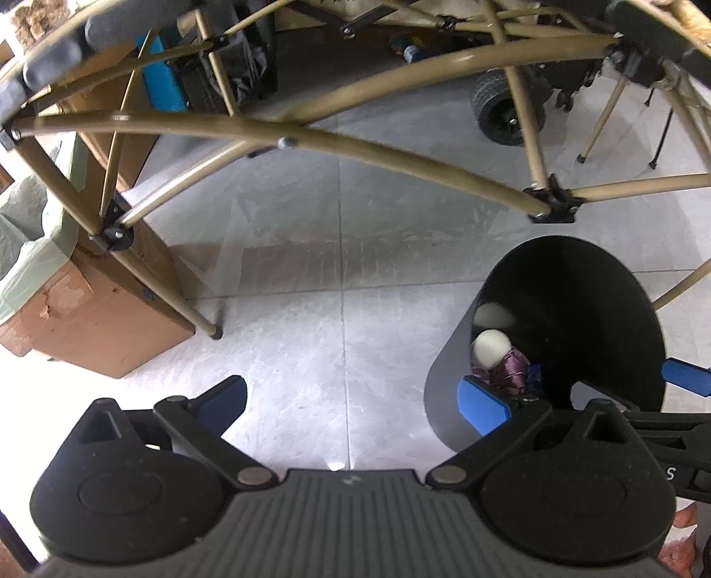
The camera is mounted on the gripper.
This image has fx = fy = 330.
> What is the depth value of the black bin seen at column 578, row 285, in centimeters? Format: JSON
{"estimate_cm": 30.7}
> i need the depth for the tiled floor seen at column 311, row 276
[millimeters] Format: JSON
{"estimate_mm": 564}
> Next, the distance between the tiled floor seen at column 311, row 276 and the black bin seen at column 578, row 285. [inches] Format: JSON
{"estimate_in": 16.2}
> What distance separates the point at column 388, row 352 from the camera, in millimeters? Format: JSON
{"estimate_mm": 507}
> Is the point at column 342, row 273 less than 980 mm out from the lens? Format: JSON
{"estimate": true}
